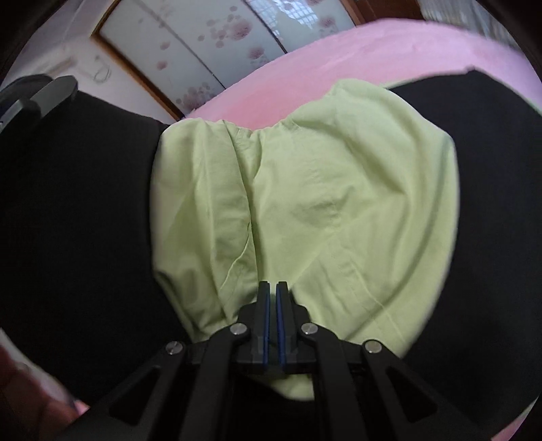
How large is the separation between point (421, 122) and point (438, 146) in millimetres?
28

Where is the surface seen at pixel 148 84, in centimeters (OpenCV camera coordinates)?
(-134.6, -163.5, 155.1)

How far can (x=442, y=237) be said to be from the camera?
85mm

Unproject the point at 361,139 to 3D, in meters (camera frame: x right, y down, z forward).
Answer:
(0.073, -0.075, 0.142)

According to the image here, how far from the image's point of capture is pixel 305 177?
0.531 feet

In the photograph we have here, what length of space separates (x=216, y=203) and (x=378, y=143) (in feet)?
0.417

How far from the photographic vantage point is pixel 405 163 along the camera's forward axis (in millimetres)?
115

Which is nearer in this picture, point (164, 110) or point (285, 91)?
point (285, 91)

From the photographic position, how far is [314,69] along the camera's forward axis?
1.242 ft

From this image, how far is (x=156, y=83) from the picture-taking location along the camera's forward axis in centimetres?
157.4

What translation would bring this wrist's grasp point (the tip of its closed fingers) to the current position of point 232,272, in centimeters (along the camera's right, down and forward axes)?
(-2.5, -1.2, 0.0)

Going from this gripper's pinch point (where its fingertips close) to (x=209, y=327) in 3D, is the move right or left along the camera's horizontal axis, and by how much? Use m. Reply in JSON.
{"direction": "left", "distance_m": 0.041}

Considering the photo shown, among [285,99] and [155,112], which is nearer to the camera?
[285,99]

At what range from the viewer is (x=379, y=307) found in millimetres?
95

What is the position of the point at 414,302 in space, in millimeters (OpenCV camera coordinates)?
(74, 36, 84)

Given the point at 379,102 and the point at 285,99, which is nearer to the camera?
the point at 379,102

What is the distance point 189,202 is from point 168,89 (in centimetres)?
241.3

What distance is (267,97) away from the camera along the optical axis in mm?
400

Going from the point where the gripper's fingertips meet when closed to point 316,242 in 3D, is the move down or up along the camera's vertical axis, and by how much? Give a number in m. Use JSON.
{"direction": "up", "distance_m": 0.030}

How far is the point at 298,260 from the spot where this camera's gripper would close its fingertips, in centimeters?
2.7

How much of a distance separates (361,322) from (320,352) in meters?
0.046

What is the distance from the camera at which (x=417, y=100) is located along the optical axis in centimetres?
12.7

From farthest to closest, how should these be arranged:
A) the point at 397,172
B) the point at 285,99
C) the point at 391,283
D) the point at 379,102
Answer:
the point at 285,99, the point at 379,102, the point at 397,172, the point at 391,283

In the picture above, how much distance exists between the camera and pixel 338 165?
15.2 cm

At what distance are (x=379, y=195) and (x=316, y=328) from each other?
9.6cm

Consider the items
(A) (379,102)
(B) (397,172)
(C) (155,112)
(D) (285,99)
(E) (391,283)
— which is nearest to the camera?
(E) (391,283)

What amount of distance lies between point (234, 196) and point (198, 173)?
33 mm
